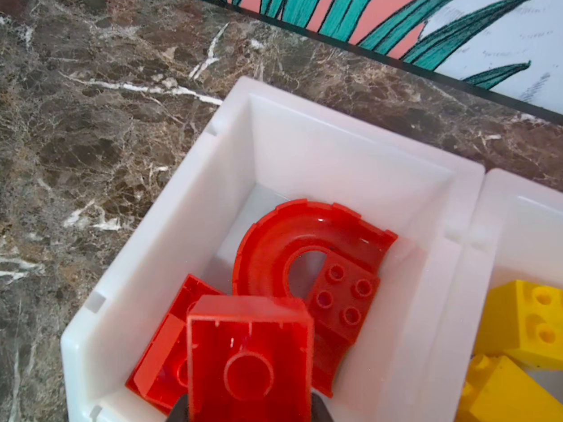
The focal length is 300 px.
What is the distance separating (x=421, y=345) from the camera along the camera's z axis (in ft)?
0.354

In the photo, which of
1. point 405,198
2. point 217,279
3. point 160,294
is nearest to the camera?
point 160,294

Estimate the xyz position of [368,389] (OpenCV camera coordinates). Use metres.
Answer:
(0.032, 0.063, 0.112)

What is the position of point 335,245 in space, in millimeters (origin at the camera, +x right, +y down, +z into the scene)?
(31, 20, 186)

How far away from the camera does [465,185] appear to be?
0.448 ft

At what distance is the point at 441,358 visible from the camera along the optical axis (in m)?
0.106

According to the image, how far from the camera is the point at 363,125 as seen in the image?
0.150 meters

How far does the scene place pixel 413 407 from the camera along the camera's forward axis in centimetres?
9.9

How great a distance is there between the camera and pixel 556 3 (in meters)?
0.244

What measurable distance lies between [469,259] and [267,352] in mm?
90

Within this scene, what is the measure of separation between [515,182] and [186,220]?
0.461ft

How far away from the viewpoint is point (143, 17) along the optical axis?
304 mm

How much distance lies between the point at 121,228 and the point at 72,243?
36mm

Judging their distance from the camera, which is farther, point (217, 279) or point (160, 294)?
point (217, 279)

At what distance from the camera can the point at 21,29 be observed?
295 millimetres

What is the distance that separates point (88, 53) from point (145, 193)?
165 mm

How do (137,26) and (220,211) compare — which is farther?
(137,26)

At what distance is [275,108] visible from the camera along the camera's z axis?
0.511 feet

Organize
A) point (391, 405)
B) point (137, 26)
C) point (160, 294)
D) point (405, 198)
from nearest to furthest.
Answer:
point (391, 405) < point (160, 294) < point (405, 198) < point (137, 26)

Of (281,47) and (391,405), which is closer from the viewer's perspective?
(391,405)

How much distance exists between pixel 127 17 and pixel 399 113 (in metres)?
0.274

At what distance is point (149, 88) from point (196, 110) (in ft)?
0.168

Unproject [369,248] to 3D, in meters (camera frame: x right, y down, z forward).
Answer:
(0.052, 0.022, 0.190)
